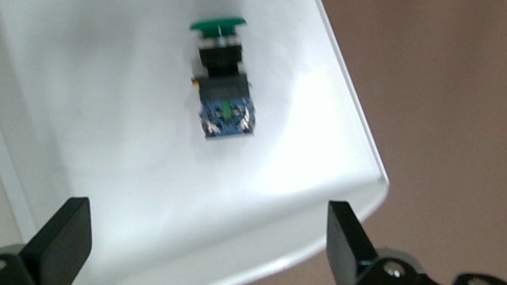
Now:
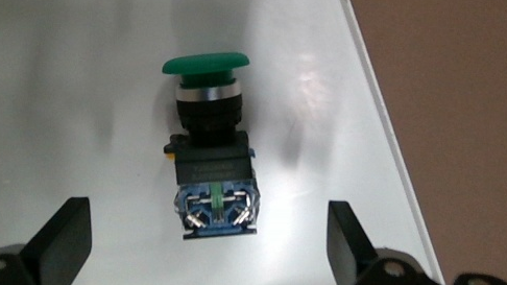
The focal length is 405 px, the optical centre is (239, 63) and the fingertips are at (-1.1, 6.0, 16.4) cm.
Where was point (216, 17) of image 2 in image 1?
out of view
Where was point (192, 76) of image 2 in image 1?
[209, 32]
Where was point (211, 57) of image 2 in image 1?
[221, 20]
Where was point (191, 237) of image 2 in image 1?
[211, 138]
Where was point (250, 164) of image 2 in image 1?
[248, 88]
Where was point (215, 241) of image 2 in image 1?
[227, 141]
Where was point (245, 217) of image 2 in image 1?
[245, 124]
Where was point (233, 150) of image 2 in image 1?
[236, 79]
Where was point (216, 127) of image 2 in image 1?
[225, 64]
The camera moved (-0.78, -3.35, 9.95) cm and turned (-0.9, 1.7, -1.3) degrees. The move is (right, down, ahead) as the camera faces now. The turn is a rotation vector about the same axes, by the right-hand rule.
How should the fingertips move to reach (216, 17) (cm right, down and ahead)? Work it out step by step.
Same point in image 1: out of view, so can't triangulate
Estimated depth ≈ 20.9 cm
Right of the camera = (x - centre x) · depth / focal length = (216 - 239) · 20.9 / 405 = -1.2 cm
Down from the camera = (y - centre y) · depth / focal length = (17 - 63) · 20.9 / 405 = -2.4 cm
Offset = (right, down, depth) - fingertips = (-1.2, -2.4, 20.9) - (-1.1, 6.0, 16.4) = (-0.1, -8.4, 4.5) cm
Between the fingers? no
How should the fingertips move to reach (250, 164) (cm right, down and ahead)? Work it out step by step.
Same point in image 1: (248, 88)
Lens distortion: small
Without the rotation = (248, 88) rotated by (0.9, -1.7, 1.3) degrees = (235, 82)
Shift in y = 82 - 164 = -82 px
Pixels from centre = 82 - 63 = 19 px
Depth = (focal length · move down - pixels from centre · move ahead) / shift = (405 · (-3.35) - 19 · 9.95) / (-82) = (-1356.75 - 189.05) / (-82) = -1545.8 / (-82) = 18.9 cm
Right of the camera = (x - centre x) · depth / focal length = (250 - 239) · 18.9 / 405 = 0.5 cm
Down from the camera = (y - centre y) · depth / focal length = (164 - 63) · 18.9 / 405 = 4.7 cm
Offset = (right, down, depth) - fingertips = (0.5, 4.7, 18.9) - (-1.1, 6.0, 16.4) = (1.6, -1.3, 2.5) cm
Between the fingers? no
